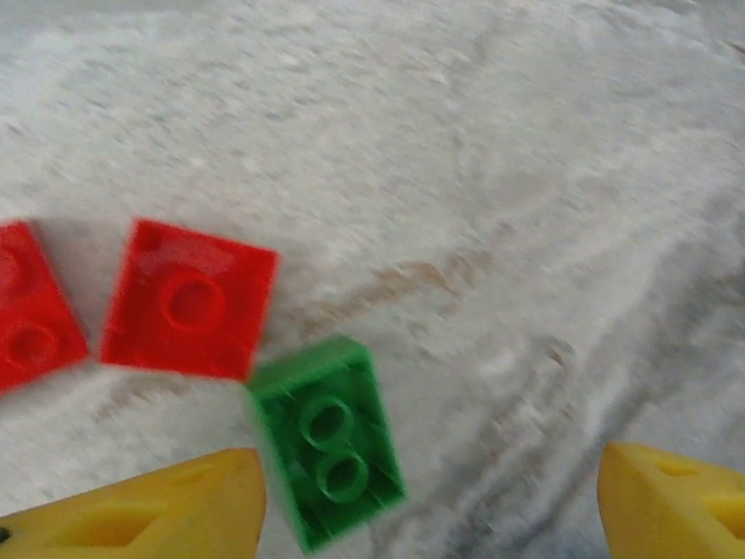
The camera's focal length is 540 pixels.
Am I right that the green brick is wider than 0.05 metres?
=> nope
length the green brick please
Answer in meters.
=> 0.050 metres
Camera-to-green brick range (meters)?
=> 0.138 metres
